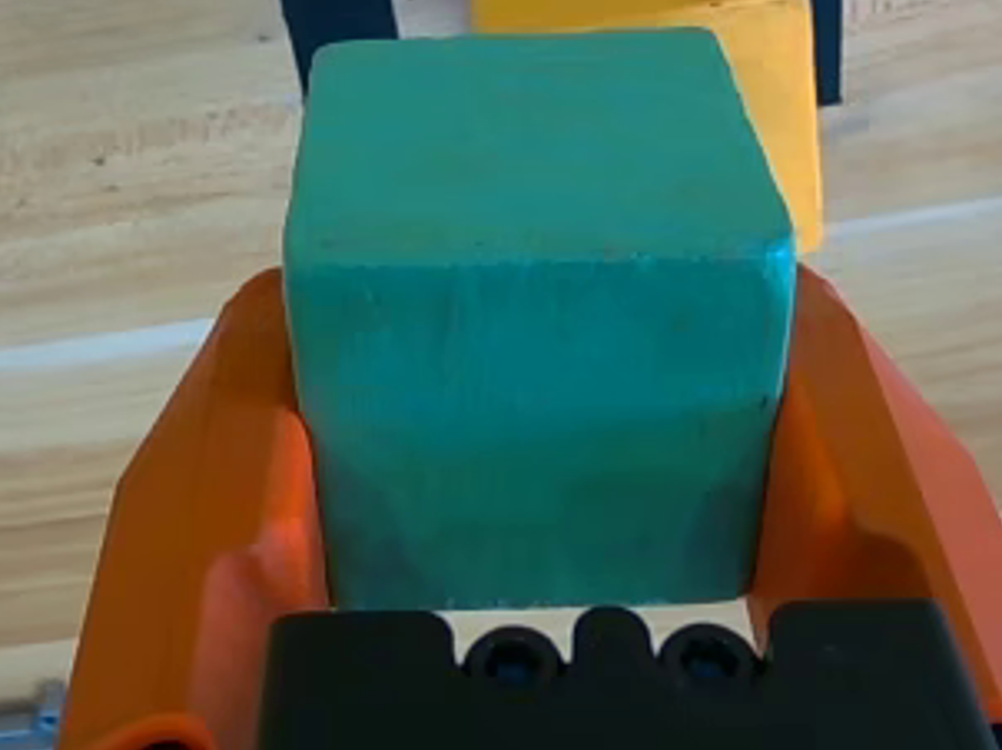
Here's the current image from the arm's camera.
[request] Is the width of the teal-green cube above 0.02 m? Format: JSON
[reply] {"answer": true}
